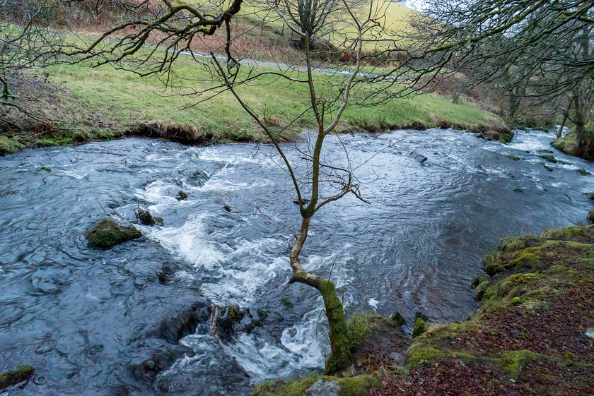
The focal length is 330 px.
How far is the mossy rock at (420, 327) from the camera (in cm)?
459.4
